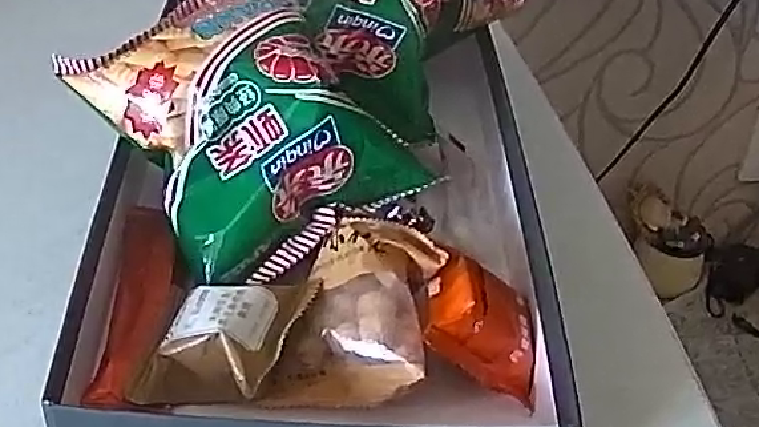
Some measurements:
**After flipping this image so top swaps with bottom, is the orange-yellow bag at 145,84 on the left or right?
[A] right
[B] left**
[B]

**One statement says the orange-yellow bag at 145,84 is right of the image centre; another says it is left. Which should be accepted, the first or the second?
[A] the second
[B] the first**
[A]

